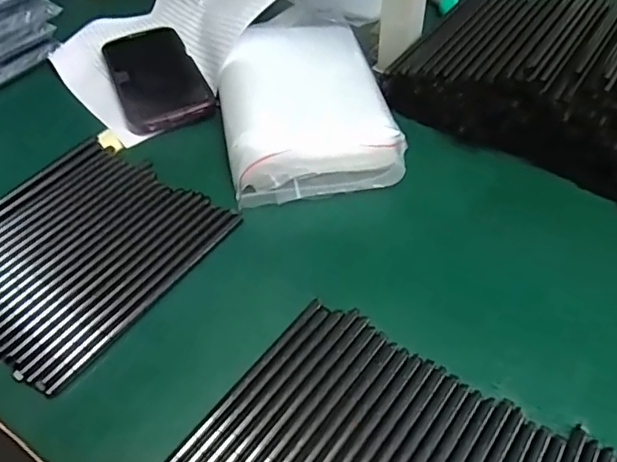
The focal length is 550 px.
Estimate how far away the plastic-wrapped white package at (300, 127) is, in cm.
48.2
